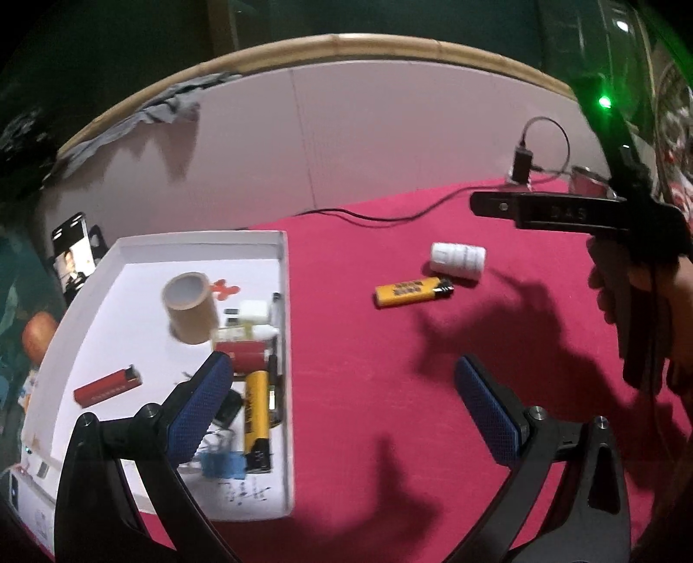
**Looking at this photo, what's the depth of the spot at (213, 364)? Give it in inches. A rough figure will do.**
Approximately 4 in.

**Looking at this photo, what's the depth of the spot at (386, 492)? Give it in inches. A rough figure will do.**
Approximately 5 in.

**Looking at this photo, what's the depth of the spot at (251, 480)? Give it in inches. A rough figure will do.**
Approximately 6 in.

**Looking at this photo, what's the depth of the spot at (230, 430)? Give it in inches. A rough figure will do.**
Approximately 7 in.

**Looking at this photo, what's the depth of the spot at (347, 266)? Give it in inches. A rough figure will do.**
Approximately 13 in.

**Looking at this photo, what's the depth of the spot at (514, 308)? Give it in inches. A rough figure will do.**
Approximately 9 in.

